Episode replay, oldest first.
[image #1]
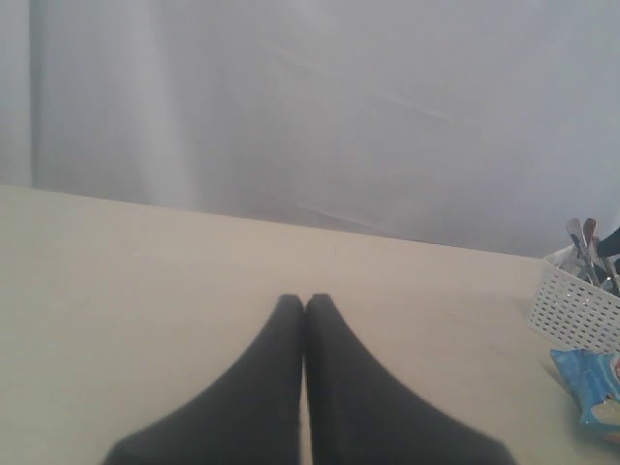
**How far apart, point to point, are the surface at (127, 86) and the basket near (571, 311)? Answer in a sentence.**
The surface at (127, 86) and the basket near (571, 311) are 706 mm apart.

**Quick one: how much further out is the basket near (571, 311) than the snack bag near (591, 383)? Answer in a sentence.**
Taking the snack bag near (591, 383) as the reference, the basket near (571, 311) is farther away by 124 mm.

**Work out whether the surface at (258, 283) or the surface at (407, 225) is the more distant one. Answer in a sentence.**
Ranking the surface at (258, 283) and the surface at (407, 225) by depth, the farther comes out as the surface at (407, 225).

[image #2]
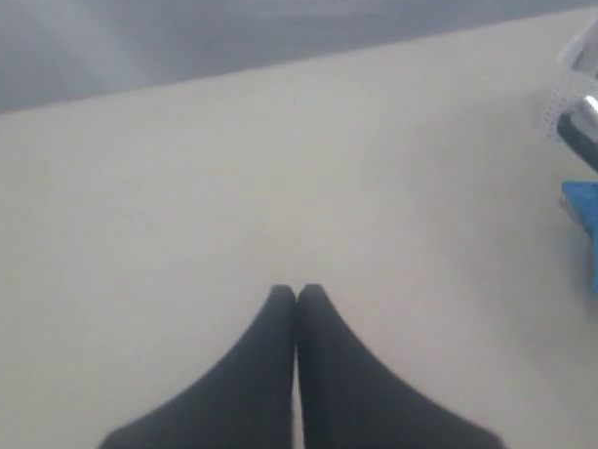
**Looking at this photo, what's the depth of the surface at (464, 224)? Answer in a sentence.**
The distance from the camera to the surface at (464, 224) is 449 mm.

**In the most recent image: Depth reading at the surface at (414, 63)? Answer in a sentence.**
Seen from the camera, the surface at (414, 63) lies at a depth of 626 mm.

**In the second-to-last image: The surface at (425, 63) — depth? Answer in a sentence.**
Relative to the camera, the surface at (425, 63) sits at a depth of 854 mm.

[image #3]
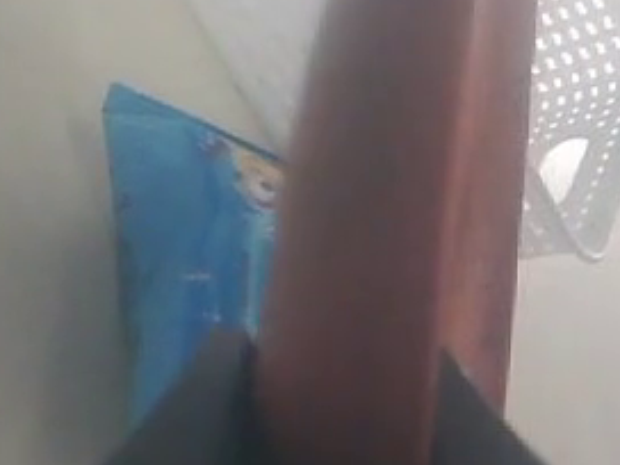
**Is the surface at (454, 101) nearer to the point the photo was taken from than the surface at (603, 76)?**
yep

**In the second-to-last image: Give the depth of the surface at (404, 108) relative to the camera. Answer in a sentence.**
As far as I can tell, the surface at (404, 108) is 563 mm from the camera.

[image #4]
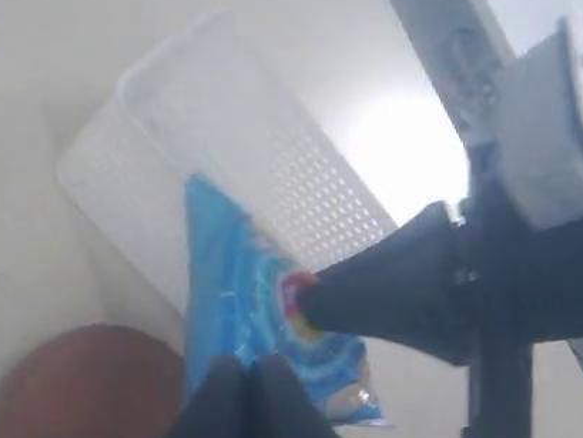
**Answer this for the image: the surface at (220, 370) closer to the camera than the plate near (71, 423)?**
yep

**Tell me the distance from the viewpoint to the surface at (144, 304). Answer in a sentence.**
Looking through the camera, the surface at (144, 304) is about 452 mm away.

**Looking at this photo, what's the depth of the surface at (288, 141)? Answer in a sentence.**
The surface at (288, 141) is at a depth of 534 mm.

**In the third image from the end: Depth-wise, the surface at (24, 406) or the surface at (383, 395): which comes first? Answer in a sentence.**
Weighing the surface at (24, 406) against the surface at (383, 395) for camera distance, the nearer is the surface at (383, 395).

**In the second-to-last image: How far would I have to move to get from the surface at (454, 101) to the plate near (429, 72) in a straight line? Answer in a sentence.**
The distance separating the surface at (454, 101) and the plate near (429, 72) is roughly 3 mm.

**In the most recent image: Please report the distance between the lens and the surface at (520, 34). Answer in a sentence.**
The estimated depth of the surface at (520, 34) from the camera is 1408 mm.

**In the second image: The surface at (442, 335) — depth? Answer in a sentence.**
The surface at (442, 335) sits 380 mm from the camera.

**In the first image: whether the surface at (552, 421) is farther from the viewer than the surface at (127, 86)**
nope

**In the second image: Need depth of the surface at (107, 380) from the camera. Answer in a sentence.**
The scene depth at the surface at (107, 380) is 361 mm.

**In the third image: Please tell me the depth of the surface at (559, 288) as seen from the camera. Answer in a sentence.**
The surface at (559, 288) appears at a camera distance of 554 mm.

